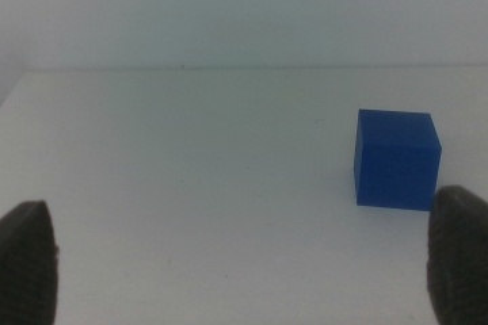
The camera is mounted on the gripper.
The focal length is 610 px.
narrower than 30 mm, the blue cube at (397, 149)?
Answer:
Nope.
